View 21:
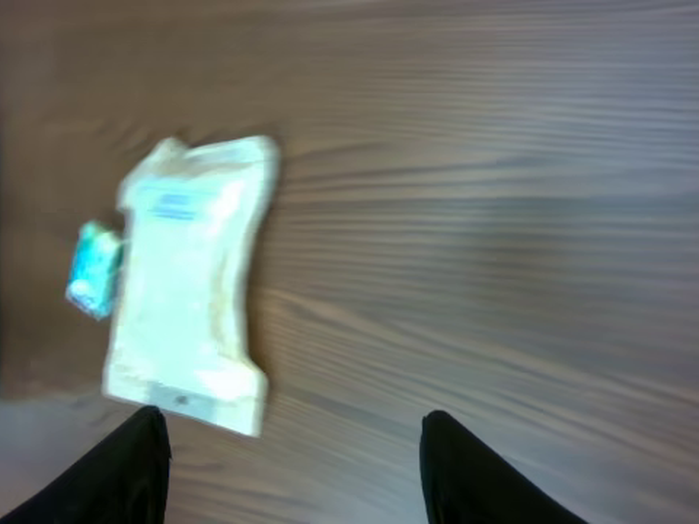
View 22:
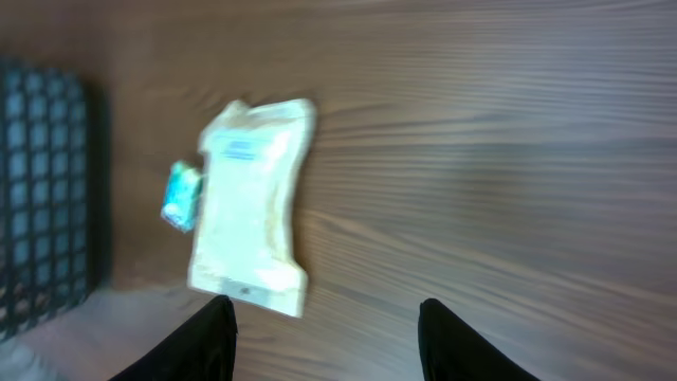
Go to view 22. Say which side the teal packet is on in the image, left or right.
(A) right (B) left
B
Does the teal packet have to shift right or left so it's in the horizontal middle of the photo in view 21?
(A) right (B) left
A
